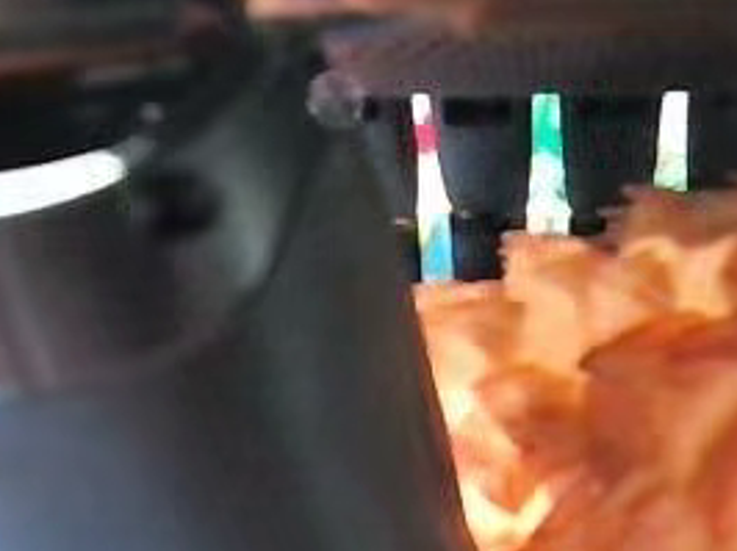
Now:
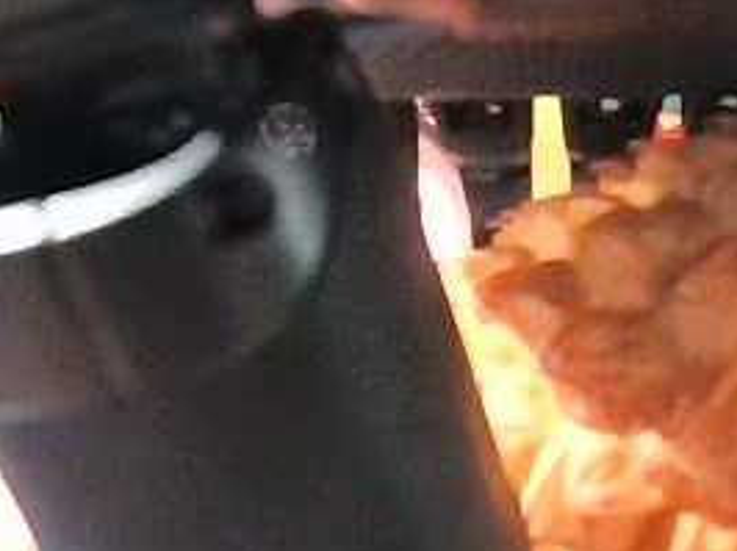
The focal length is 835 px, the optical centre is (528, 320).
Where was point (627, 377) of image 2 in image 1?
moved
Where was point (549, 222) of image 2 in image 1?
moved
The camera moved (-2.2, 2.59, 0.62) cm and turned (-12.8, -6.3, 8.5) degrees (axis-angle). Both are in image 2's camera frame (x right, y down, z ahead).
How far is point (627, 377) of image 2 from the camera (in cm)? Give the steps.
In image 1: it moved, so can't triangulate
Depth ~ 8.8 cm
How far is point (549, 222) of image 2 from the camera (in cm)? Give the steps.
In image 1: it moved, so can't triangulate
Depth ~ 9.8 cm
